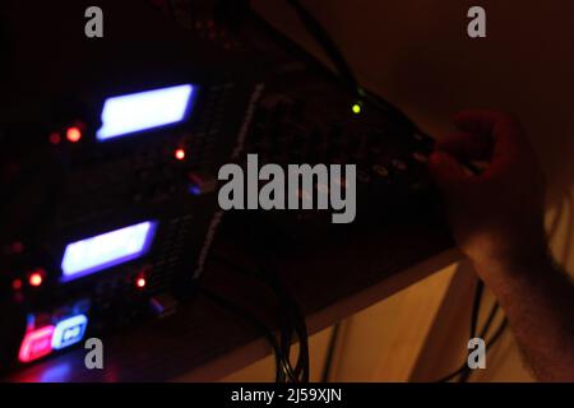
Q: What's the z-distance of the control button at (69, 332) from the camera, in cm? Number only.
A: 65.8
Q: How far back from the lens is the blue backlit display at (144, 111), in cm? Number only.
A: 60.0
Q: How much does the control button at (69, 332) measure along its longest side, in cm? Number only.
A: 2.9
